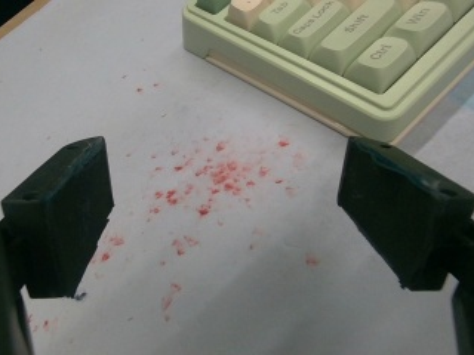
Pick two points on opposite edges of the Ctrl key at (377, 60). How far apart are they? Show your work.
Real span ≈ 1.7 cm
Edge pixels: (366, 49), (396, 80)
Span in pixels = √((396 − 366)² + (80 − 49)²) = 43 px
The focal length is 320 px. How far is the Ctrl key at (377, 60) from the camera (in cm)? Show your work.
Distance = focal length × real span ÷ span in pixels = 320 × 1.7 ÷ 43 = 12.7 cm
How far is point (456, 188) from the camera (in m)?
0.072
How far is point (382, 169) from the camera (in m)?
0.085
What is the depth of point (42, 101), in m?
0.249
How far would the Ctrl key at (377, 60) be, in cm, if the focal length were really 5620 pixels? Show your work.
Distance = focal length × real span ÷ span in pixels = 5620 × 1.7 ÷ 43 = 222.2 cm
